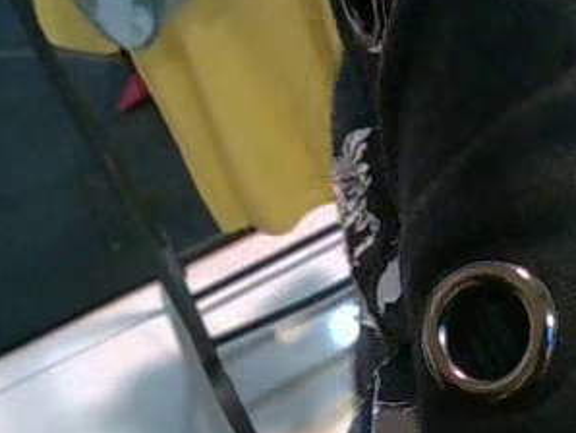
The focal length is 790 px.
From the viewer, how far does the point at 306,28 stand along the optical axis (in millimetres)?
773

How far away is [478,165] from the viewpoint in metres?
0.07

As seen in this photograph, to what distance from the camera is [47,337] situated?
128.7 centimetres

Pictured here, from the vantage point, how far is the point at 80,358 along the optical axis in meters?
1.23

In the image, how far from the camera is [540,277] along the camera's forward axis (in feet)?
0.20

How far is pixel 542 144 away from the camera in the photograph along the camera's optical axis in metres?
0.06

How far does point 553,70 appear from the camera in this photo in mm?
63

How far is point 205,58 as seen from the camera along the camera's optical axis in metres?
0.80

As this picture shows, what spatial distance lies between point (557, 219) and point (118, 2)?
2.390 ft

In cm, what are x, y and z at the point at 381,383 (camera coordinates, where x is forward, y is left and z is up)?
(8.4, -1.0, -1.8)

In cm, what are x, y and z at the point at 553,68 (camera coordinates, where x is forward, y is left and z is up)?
(6.3, -2.2, 1.2)

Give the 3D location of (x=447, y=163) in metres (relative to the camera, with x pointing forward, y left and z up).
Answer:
(0.071, -0.015, 0.005)

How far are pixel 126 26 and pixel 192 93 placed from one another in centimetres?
11.0

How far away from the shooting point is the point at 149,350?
1.19 meters

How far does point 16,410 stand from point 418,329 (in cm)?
122.0

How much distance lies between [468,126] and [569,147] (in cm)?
1.0
